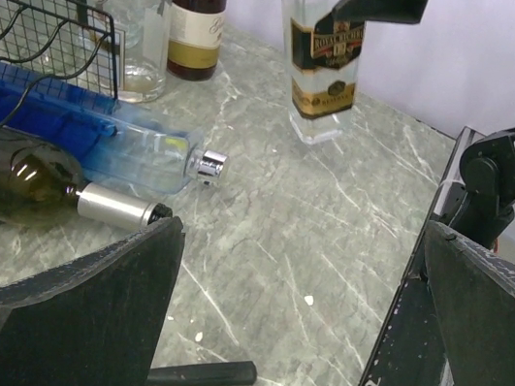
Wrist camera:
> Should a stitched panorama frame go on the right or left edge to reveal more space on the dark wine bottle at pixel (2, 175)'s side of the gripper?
Left
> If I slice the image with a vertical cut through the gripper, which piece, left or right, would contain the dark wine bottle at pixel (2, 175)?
Left
